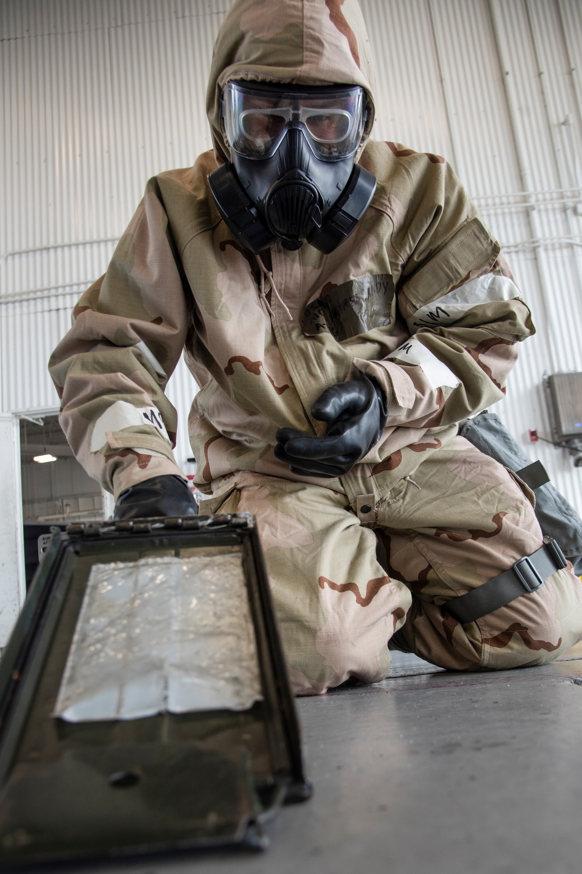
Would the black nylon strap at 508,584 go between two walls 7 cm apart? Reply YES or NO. YES
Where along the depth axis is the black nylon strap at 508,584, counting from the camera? Roughly 102.7 cm.
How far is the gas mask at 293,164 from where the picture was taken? 92.8 cm or so.
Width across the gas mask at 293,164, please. I'd put it at 20.7 cm.
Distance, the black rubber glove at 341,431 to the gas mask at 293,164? Just about 33.4 cm.
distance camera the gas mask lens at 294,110 92.2 cm.
